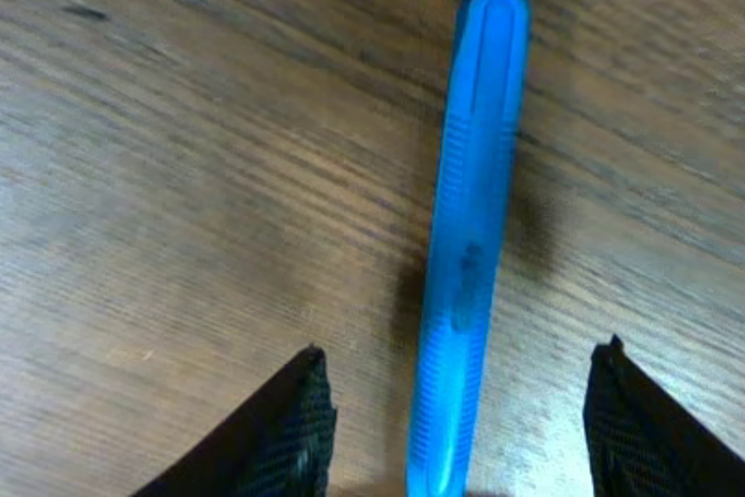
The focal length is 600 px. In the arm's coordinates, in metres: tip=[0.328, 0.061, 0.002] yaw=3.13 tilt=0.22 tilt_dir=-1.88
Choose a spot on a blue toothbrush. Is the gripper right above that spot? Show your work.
Blue toothbrush: pixel (492, 13)
Spot straight below the gripper: (458, 378)
Gap right in the picture ≈ 0.005 m
Gap up in the picture ≈ 0.056 m
Picture right, in the arm's axes = (cos(yaw), sin(yaw)) = (cos(3.13), sin(3.13)) = (-1.000, 0.012)
Picture up, in the arm's axes = (-sin(yaw), cos(yaw)) = (-0.012, -1.000)
Move = gap right × picture right + gap up × picture up = 0.005 × (-1.000, 0.012) + 0.056 × (-0.012, -1.000) = (-0.006, -0.056) m
Goal = tip + move = (0.328, 0.061) + (-0.006, -0.056) = (0.322, 0.005) m
Distance to move = √((-0.006)² + (-0.056)²) = 0.056 m
Lined up (within 0.02 m)? 0.056 ≥ 0.02, so no
